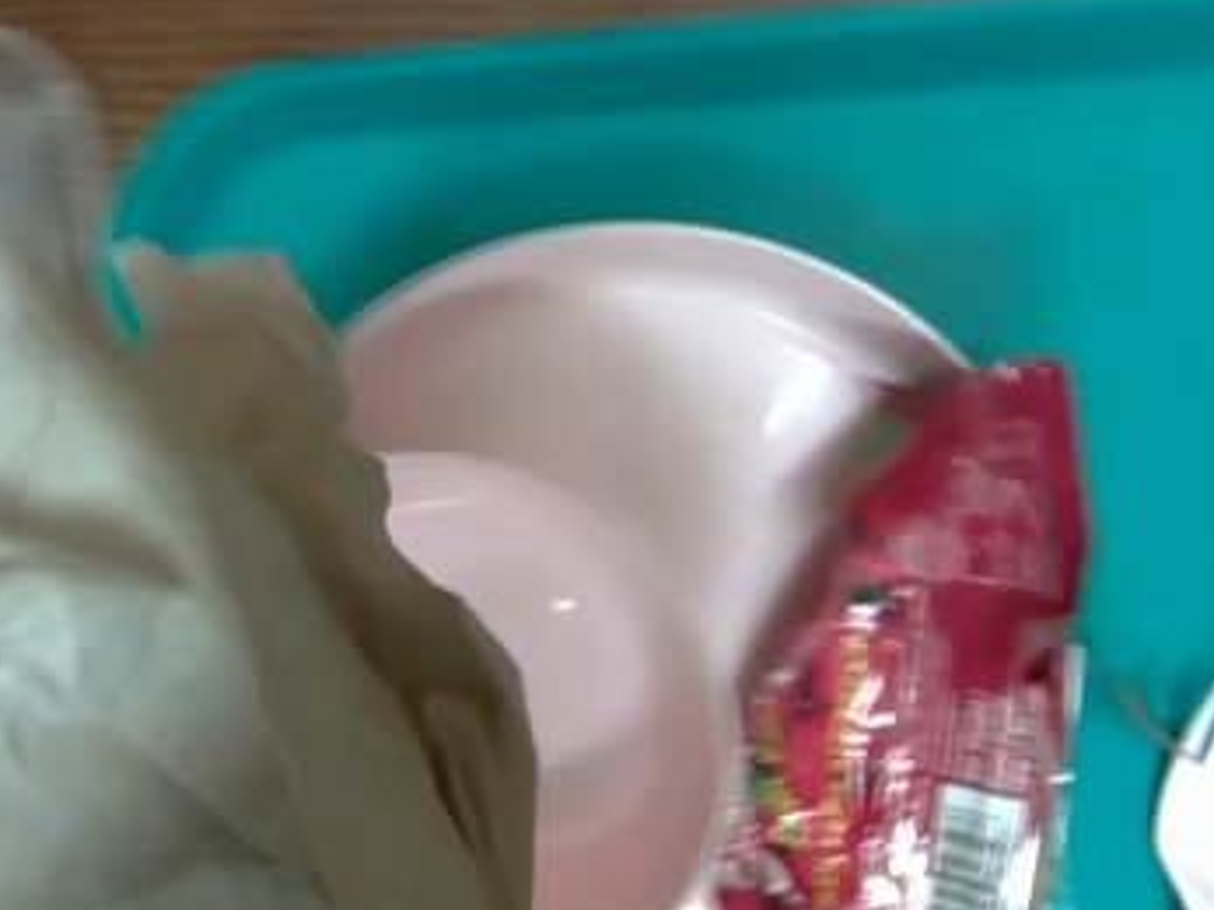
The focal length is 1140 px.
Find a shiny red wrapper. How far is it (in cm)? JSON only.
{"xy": [900, 820], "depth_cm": 23.6}
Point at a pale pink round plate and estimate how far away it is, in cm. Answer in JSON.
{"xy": [659, 362], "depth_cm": 24.0}
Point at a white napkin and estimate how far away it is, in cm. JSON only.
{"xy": [99, 778], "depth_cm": 10.5}
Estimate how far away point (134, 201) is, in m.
0.248
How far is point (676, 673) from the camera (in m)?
0.259
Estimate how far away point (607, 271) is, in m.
0.230
